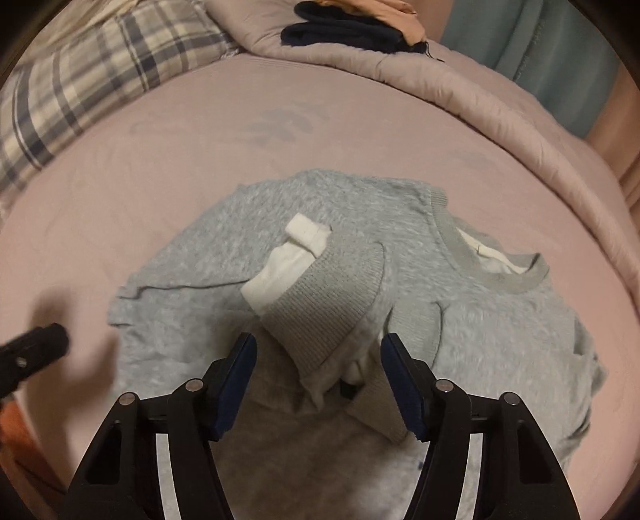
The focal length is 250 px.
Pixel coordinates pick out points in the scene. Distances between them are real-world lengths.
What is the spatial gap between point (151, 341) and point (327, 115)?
0.318 m

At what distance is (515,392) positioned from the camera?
0.437 ft

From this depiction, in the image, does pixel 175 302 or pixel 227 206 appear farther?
pixel 227 206

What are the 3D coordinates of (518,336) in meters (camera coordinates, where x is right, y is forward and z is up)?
(0.170, 0.156, -0.052)

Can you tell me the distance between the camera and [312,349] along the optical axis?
11.9 centimetres

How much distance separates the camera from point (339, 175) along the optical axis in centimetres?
20.7

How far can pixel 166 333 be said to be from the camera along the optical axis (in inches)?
4.70

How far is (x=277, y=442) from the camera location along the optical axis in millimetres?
112

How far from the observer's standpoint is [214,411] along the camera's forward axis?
0.206 feet

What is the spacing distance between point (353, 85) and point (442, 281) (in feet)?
1.298

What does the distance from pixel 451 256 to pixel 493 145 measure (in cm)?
33.9

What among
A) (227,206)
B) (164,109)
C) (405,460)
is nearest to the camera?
(405,460)

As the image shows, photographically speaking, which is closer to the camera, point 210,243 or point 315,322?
point 315,322

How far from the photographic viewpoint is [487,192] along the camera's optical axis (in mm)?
246

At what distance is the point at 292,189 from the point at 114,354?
0.176 m

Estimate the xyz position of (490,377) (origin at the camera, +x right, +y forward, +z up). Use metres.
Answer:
(0.114, 0.126, -0.068)

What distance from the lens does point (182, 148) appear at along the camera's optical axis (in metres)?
0.227

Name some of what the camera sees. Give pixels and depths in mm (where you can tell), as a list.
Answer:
- pink bed sheet (199, 132): 242 mm
- small grey sweater (340, 248): 137 mm
- rolled pink duvet (459, 80)
- plaid pillow (92, 72)
